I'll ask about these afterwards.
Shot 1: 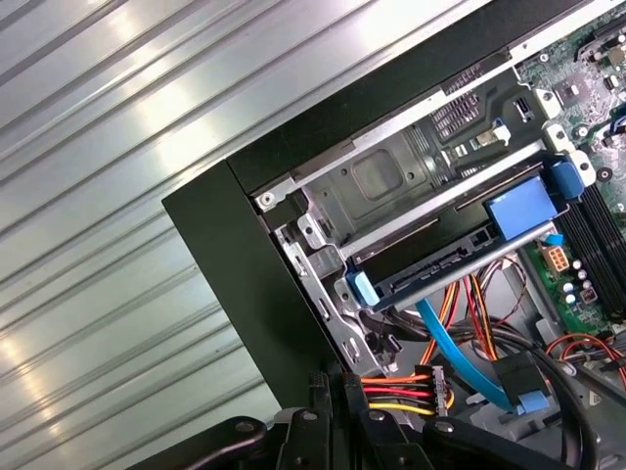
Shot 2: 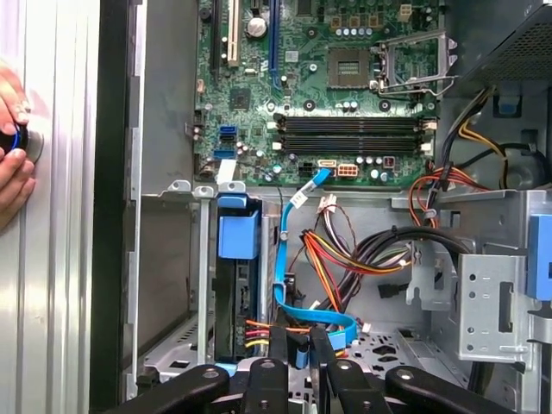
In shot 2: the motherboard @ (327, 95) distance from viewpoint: 34.3 cm
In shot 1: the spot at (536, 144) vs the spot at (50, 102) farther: the spot at (50, 102)
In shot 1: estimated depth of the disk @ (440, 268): 19.5 cm
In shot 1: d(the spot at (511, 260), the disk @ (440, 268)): 14.1 cm
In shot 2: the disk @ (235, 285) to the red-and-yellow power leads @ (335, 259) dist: 10.0 cm
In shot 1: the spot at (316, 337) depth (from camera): 17.4 cm
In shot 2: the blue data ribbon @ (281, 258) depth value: 28.6 cm
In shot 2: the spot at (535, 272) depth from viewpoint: 18.0 cm
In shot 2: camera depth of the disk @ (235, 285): 21.6 cm
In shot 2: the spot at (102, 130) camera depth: 20.4 cm
